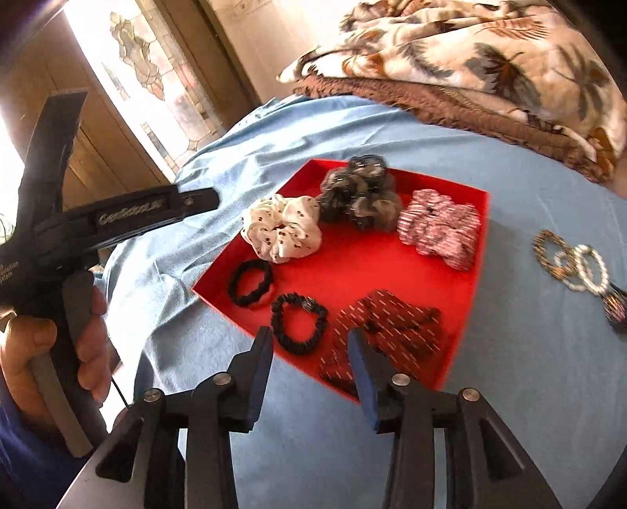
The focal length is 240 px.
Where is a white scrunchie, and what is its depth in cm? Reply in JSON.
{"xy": [299, 237], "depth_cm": 22.9}
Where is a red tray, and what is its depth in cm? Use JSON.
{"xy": [353, 264], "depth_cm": 23.0}
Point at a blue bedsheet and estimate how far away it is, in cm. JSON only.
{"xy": [294, 463], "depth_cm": 14.0}
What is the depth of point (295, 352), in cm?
19.0
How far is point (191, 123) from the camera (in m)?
0.802
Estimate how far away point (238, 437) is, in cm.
16.1
